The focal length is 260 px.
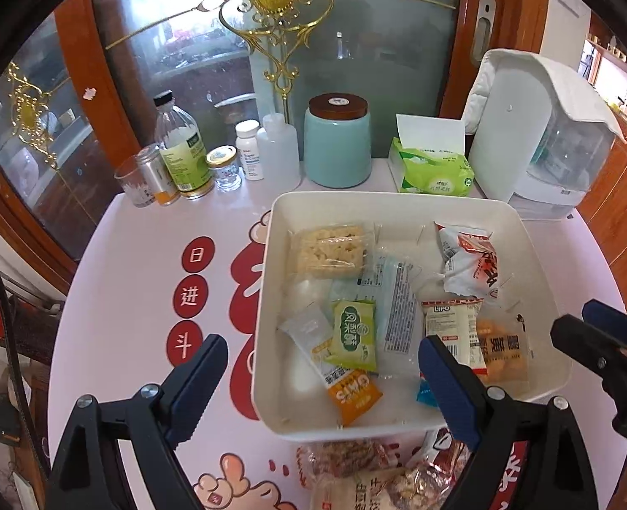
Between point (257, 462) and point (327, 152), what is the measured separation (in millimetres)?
403

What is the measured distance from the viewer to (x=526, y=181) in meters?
0.280

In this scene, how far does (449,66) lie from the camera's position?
0.328 metres

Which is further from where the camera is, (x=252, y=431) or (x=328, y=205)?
(x=328, y=205)

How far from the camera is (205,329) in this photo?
0.944 ft

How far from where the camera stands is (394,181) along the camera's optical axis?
0.426m

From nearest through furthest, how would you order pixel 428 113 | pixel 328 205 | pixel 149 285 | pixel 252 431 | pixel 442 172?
1. pixel 252 431
2. pixel 328 205
3. pixel 149 285
4. pixel 442 172
5. pixel 428 113

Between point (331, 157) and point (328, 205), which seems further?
point (331, 157)

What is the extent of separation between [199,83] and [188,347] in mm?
412

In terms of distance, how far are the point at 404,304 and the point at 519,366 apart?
158 millimetres

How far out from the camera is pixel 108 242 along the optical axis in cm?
38.4

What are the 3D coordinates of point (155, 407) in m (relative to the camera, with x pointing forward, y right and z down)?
(0.060, -0.050, 0.047)

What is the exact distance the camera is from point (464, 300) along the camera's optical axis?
0.770 feet

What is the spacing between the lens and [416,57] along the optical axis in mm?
328

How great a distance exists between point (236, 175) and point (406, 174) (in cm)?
27.7

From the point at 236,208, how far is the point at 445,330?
34.3 cm

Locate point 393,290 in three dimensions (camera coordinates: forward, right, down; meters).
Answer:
(0.259, 0.083, 0.036)

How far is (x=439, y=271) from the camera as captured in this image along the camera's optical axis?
1.033 feet

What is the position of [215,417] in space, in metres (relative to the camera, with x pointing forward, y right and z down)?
(0.227, -0.108, 0.174)

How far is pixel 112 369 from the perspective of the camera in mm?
252

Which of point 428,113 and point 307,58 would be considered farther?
point 428,113

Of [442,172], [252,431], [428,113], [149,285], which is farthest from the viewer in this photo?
[428,113]

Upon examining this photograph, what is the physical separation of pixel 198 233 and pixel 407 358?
1.108ft
